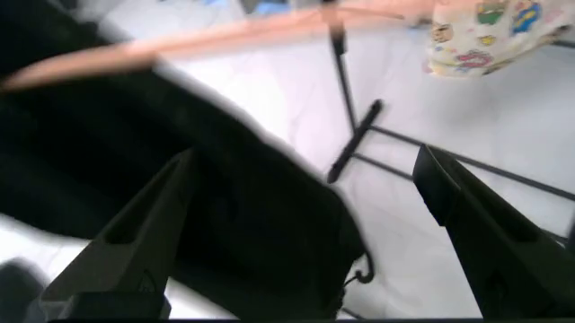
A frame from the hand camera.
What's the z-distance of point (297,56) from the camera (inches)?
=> 59.6 inches
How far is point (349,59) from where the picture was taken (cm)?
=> 139.9 centimetres
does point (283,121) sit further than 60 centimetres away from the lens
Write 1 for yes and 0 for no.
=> 1
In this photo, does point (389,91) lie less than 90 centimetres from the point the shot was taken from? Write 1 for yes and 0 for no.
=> 0
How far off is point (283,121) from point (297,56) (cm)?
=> 40.0 centimetres
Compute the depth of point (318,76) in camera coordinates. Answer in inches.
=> 55.6 inches
